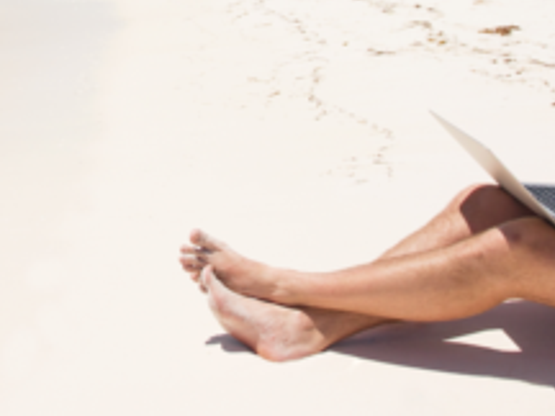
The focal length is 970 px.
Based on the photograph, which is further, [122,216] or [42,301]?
[122,216]

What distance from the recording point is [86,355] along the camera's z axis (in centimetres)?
261

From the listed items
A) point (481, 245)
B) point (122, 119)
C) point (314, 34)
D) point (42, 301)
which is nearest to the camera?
point (481, 245)

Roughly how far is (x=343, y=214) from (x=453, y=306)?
1.26 metres

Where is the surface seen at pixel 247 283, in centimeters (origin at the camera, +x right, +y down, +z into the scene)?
(-9, 20, 267)

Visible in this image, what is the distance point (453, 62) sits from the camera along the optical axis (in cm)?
607

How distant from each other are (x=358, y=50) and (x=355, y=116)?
169cm

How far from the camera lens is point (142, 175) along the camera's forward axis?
414cm

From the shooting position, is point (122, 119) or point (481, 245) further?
point (122, 119)

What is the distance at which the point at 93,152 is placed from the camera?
448cm

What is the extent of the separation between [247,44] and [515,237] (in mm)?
4755

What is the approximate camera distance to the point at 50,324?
277 centimetres

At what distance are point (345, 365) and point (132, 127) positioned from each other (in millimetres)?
2589

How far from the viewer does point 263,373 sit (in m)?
2.56

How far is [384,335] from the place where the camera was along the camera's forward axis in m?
2.79

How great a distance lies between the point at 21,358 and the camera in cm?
258

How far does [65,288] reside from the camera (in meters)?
3.02

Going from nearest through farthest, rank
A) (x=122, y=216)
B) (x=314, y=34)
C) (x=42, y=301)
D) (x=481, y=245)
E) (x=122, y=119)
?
(x=481, y=245)
(x=42, y=301)
(x=122, y=216)
(x=122, y=119)
(x=314, y=34)

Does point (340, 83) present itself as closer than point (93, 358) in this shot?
No

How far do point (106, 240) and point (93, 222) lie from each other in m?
0.19

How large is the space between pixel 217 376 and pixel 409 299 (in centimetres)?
52

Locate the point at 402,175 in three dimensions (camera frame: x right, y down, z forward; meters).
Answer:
(0.48, -0.14, 4.11)

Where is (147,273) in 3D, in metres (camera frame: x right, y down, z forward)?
(-0.43, 0.21, 3.16)
